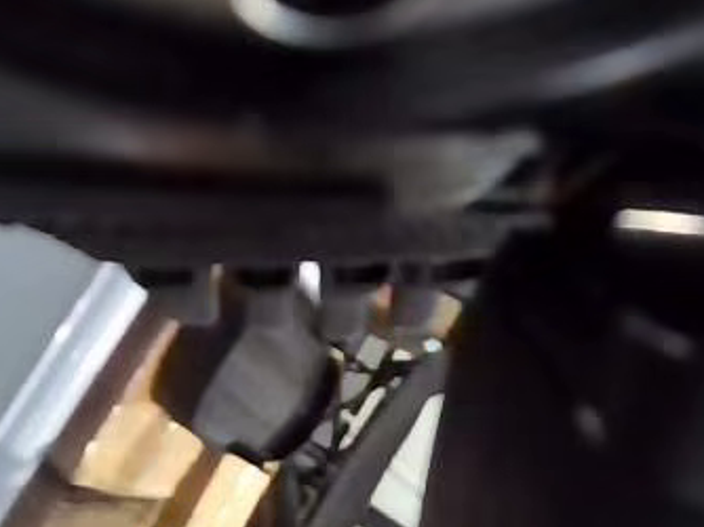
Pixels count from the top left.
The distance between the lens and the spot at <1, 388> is 33 cm.
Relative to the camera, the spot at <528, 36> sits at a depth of 5 cm.
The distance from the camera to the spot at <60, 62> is 5 cm.
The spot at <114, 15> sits 5 cm from the camera.
